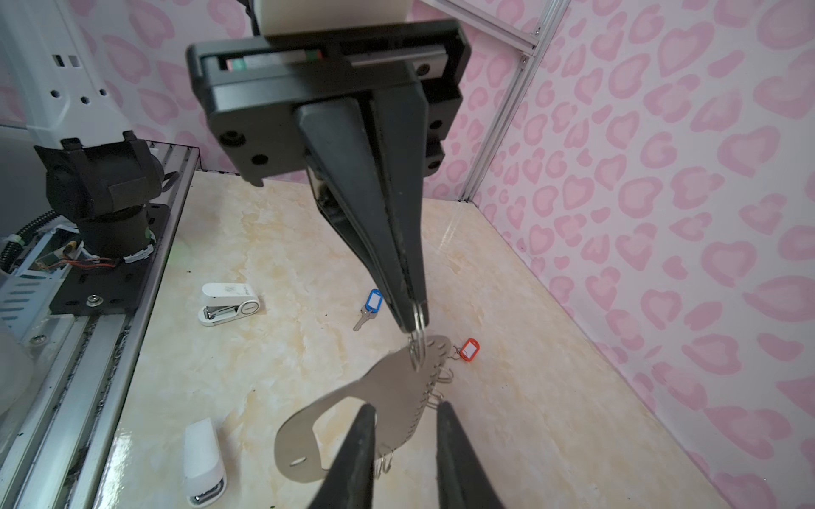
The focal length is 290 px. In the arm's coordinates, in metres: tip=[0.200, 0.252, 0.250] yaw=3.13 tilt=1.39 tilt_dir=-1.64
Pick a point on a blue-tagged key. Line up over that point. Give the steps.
Blue-tagged key: pixel (370, 306)
Where the gripper would land: below the image
Offset right in the image ≈ 0.022 m
Offset up in the image ≈ 0.264 m
Image right, in the arm's axes = (cos(yaw), sin(yaw)) = (cos(3.13), sin(3.13)) = (-1.000, 0.012)
Image up, in the arm's axes = (-sin(yaw), cos(yaw)) = (-0.012, -1.000)
Move = offset right × image right + offset up × image up = 0.022 × (-1.000, 0.012) + 0.264 × (-0.012, -1.000) = (-0.025, -0.264) m
Target = tip + move = (0.200, 0.252) + (-0.025, -0.264) = (0.175, -0.012) m
Distance to move = √((-0.025)² + (-0.264)²) = 0.265 m
Lined up before the move (within 0.02 m)? 0.265 ≥ 0.02, so no
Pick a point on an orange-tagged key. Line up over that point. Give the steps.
Orange-tagged key: pixel (468, 350)
Where the gripper would land: below the image
Offset right in the image ≈ 0.182 m
Offset up in the image ≈ 0.226 m
Image right, in the arm's axes = (cos(yaw), sin(yaw)) = (cos(3.13), sin(3.13)) = (-1.000, 0.012)
Image up, in the arm's axes = (-sin(yaw), cos(yaw)) = (-0.012, -1.000)
Move = offset right × image right + offset up × image up = 0.182 × (-1.000, 0.012) + 0.226 × (-0.012, -1.000) = (-0.185, -0.224) m
Target = tip + move = (0.200, 0.252) + (-0.185, -0.224) = (0.015, 0.028) m
Distance to move = √((-0.185)² + (-0.224)²) = 0.291 m
Lined up before the move (within 0.02 m)? 0.291 ≥ 0.02, so no
